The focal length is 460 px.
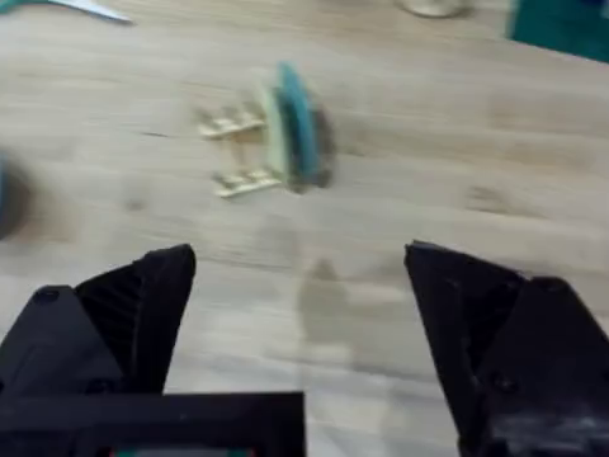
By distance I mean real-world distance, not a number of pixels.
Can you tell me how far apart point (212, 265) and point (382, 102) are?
0.260 meters

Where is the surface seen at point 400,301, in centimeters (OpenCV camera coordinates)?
(9.9, 7.6, 48.5)

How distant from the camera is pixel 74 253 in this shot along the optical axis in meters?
0.516

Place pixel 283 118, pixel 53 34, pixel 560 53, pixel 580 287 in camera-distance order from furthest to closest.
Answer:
pixel 53 34
pixel 560 53
pixel 580 287
pixel 283 118

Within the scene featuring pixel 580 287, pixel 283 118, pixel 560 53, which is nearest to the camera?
pixel 283 118

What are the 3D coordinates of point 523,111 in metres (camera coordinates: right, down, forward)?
(0.236, -0.127, 0.503)

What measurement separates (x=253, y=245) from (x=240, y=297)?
0.057 m

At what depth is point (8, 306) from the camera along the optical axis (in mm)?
515

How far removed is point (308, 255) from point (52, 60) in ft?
1.263

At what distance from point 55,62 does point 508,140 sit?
0.527m

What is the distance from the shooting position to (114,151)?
0.527 meters

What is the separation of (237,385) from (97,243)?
8.72 inches

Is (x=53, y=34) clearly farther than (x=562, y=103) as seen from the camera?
Yes

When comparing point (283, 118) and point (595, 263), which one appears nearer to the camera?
point (283, 118)

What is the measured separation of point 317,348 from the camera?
1.592ft

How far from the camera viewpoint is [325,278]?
0.494 metres

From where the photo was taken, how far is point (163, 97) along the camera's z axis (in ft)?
1.742

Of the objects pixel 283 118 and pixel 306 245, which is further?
pixel 306 245

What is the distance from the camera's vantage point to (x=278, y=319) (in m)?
0.492

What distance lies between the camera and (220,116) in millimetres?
524

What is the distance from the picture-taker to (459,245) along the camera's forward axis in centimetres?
48.8

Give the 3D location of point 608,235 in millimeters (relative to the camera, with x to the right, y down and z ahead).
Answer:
(311, 7, 480)

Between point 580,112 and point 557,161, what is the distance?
61 millimetres
